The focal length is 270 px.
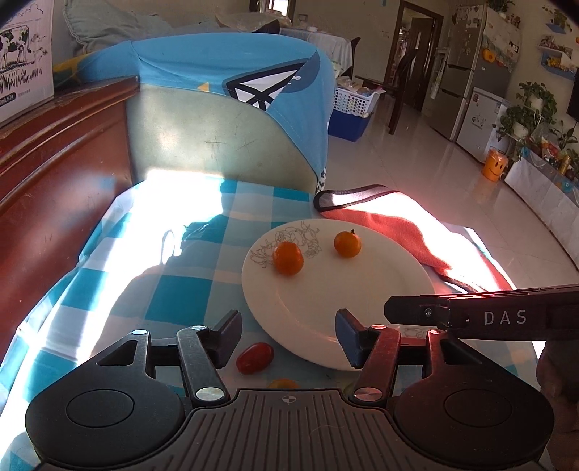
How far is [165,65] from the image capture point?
28.5cm

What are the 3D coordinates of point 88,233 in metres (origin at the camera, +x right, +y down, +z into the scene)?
(-0.261, -0.022, 0.279)

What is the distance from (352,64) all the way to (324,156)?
2.236 m

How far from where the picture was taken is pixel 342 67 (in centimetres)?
195.2

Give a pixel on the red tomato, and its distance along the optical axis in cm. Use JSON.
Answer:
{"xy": [255, 357], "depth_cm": 18.9}

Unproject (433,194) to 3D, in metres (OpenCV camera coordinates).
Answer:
(0.797, -0.310, 1.337)

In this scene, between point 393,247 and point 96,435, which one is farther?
point 393,247

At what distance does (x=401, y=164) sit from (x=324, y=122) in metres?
1.422

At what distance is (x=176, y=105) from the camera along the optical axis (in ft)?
1.075

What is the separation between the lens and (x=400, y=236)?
34.0 centimetres

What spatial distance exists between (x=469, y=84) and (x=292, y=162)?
3.009m

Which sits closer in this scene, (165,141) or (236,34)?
(236,34)

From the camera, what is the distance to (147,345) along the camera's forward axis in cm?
8.1

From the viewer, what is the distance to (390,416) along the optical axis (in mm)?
51

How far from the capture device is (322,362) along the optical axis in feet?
0.625

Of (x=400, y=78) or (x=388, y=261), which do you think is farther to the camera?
(x=400, y=78)

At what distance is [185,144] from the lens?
37.0 cm

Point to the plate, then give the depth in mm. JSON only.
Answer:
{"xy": [362, 308], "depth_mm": 251}

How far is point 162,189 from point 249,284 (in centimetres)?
23.9
